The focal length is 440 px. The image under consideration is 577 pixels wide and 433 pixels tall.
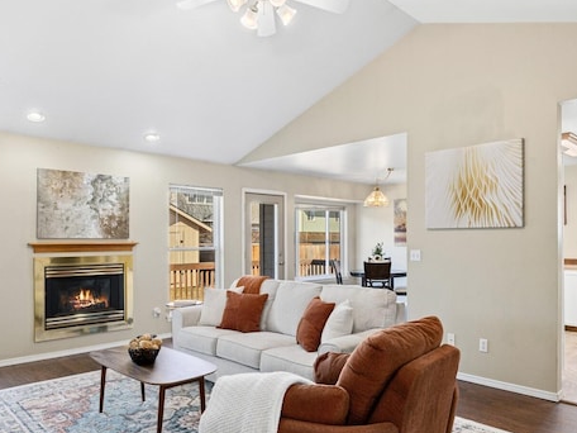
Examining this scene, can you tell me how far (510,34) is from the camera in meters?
3.68

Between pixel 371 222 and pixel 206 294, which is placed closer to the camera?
pixel 206 294

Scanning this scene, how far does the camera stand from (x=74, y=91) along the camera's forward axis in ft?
14.0

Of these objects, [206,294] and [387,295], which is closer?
[387,295]

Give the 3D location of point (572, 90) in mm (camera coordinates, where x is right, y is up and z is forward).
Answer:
(2184, 965, 3340)

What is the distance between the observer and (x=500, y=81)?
374cm

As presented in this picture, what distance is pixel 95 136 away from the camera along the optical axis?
16.8ft

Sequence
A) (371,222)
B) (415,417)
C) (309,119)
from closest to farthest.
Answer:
1. (415,417)
2. (309,119)
3. (371,222)

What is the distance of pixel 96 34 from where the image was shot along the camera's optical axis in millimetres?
3626

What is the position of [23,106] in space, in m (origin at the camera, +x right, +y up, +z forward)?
(-2.47, 1.01, 4.34)

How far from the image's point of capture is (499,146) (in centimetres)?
369

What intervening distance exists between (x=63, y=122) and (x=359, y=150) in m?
3.21

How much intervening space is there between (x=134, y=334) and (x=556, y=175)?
4876 millimetres

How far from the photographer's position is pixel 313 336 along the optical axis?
10.9ft

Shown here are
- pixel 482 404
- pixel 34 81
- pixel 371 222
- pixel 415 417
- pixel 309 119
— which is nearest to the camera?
pixel 415 417

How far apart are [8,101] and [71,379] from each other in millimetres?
2584

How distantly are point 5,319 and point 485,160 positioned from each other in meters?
4.92

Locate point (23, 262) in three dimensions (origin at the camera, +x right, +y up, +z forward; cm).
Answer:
(-276, -49, 479)

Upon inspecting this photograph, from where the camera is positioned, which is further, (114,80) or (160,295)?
(160,295)

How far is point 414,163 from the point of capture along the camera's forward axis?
4.32m

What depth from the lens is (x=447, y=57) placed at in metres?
4.09

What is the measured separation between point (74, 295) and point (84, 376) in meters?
1.26

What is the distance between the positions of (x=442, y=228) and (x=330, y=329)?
1.57m
